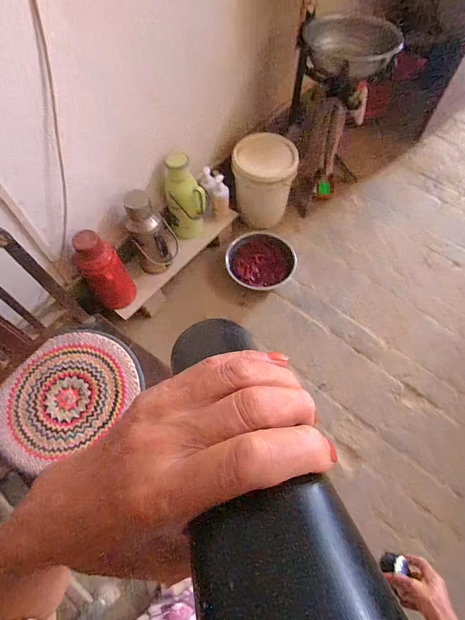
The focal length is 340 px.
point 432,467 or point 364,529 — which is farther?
point 432,467

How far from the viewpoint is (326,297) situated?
169.0 cm

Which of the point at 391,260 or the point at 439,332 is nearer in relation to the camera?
the point at 439,332

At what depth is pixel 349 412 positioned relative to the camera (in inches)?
54.75

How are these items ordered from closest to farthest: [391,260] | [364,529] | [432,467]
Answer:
[364,529]
[432,467]
[391,260]

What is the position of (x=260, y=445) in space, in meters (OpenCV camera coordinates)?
(0.010, 0.048, 0.119)

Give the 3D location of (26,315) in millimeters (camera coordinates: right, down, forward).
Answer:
(-529, 13, 862)

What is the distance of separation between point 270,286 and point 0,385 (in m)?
1.15

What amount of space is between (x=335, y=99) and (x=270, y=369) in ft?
5.25

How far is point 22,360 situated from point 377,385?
1326mm

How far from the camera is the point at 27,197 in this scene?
100.5 cm

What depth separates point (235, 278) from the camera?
5.406ft

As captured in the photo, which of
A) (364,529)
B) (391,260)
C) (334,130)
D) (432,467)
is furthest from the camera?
(391,260)

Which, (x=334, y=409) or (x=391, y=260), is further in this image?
(x=391, y=260)

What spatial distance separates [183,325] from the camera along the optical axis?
164.7cm

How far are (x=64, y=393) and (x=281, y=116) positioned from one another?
151.6 centimetres

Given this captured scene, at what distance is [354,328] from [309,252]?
1.462 feet

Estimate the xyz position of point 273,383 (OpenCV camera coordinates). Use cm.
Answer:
(2.0, 3.5, 16.1)

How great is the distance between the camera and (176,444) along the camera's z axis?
13.4 centimetres

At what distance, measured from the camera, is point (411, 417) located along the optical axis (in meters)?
1.38

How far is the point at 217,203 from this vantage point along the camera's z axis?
5.174 ft

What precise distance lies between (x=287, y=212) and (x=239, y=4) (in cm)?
83.1

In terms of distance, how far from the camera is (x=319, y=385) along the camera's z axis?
1.49 m
